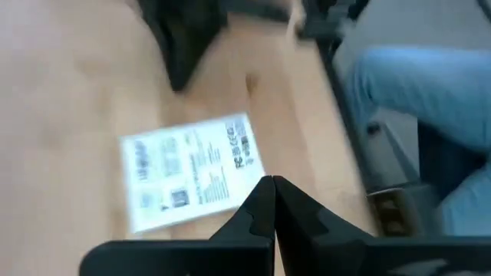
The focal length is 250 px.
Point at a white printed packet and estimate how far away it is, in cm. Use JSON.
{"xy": [195, 169], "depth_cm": 22.4}
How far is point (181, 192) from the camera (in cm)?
21.5
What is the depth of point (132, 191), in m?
0.212
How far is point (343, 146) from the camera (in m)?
0.245
